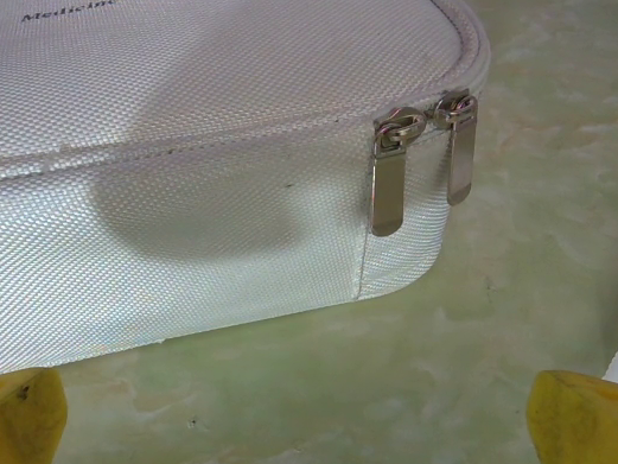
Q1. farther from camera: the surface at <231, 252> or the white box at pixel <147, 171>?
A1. The surface at <231, 252> is the farther one.

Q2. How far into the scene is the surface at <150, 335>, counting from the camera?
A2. I'd say 17.2 cm.

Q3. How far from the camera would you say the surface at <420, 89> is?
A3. Looks like 12.9 cm.

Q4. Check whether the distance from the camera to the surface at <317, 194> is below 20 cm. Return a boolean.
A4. true

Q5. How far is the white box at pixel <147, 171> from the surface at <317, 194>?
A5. Around 4.8 cm, point to point.

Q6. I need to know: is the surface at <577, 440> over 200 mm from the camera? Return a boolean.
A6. false

